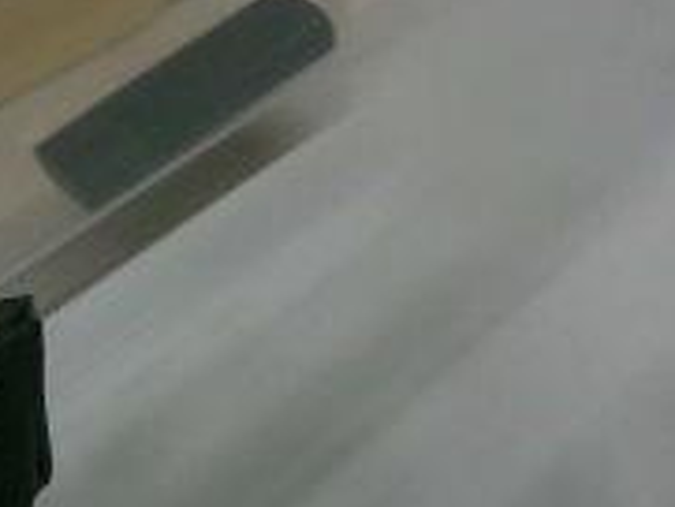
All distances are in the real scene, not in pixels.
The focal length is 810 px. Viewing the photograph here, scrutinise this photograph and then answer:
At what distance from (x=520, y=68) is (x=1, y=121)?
4.99 inches

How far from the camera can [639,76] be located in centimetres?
20.0

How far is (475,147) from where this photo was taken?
18.6 centimetres

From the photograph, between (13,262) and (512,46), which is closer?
(13,262)

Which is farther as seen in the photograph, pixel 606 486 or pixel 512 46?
pixel 512 46

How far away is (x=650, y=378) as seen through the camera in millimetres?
147

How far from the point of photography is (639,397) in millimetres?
145

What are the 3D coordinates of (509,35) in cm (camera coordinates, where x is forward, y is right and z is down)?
(21.1, 4.4, -5.6)

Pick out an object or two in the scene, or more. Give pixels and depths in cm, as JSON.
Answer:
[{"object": "dark strip", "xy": [184, 95], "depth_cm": 15.4}]

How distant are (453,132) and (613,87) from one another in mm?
42

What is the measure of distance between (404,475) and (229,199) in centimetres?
7.4

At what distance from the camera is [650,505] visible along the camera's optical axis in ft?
0.433

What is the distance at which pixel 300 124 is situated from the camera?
19.3cm

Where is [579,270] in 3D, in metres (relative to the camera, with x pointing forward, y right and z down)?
(0.163, 0.049, 0.004)

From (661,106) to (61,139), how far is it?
0.135 meters

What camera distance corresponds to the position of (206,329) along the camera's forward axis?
0.516 ft

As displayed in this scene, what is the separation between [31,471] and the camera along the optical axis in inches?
3.31

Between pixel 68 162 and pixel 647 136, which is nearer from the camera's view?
pixel 68 162
